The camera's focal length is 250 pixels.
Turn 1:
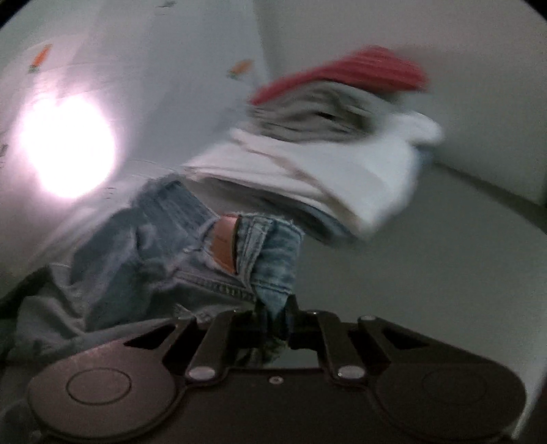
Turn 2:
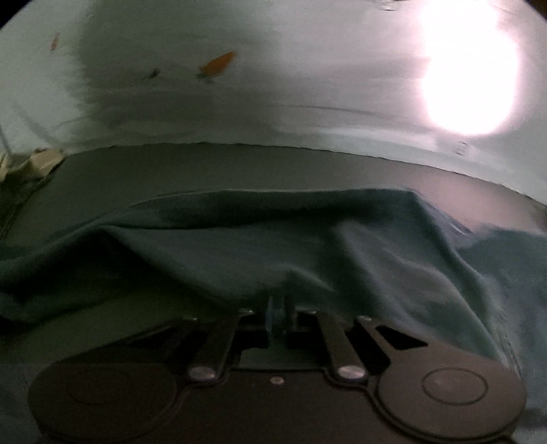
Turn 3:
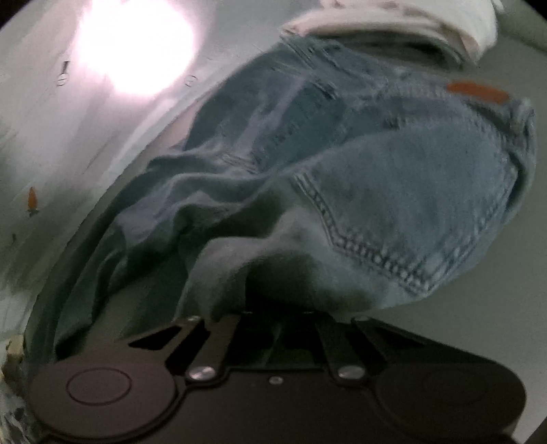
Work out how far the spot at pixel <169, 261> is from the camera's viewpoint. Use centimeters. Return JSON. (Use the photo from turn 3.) {"result_cm": 22.4}
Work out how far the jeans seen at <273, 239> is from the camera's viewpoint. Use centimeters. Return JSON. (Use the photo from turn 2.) {"result_cm": 22.8}
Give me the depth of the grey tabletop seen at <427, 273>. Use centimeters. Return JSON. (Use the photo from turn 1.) {"result_cm": 23.3}
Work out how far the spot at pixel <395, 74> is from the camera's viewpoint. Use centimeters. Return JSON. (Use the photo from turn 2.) {"result_cm": 28.2}
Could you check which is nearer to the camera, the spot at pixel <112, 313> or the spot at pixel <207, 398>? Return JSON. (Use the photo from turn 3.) {"result": "spot at pixel <207, 398>"}
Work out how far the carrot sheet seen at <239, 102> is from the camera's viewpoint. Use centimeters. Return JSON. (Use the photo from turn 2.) {"result_cm": 35.7}
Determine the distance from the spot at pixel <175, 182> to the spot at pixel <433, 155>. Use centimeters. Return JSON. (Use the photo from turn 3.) {"result_cm": 26.3}
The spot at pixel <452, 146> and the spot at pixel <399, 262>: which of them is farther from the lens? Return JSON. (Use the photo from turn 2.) {"result": "spot at pixel <452, 146>"}
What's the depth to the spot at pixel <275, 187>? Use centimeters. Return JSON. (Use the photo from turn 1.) {"result_cm": 29.4}
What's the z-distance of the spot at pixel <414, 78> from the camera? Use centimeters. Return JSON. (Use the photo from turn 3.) {"result_cm": 19.6}
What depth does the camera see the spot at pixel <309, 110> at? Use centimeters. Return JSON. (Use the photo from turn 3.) {"result_cm": 22.2}
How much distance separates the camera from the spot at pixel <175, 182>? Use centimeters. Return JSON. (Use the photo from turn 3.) {"result_cm": 27.9}
